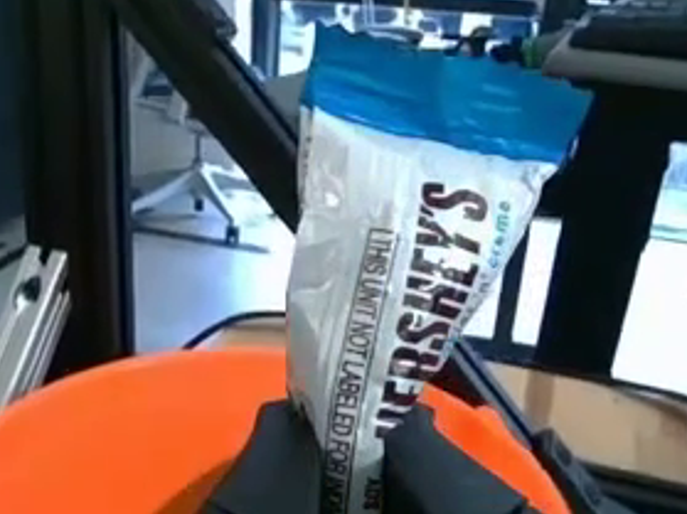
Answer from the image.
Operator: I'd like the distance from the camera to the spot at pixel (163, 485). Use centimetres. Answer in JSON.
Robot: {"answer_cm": 22.8}
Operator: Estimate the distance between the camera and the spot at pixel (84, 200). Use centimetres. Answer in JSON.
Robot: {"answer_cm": 30.9}
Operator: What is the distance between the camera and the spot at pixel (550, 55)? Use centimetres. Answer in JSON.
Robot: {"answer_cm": 74.7}
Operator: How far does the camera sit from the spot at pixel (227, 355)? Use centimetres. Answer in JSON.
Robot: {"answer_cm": 23.1}
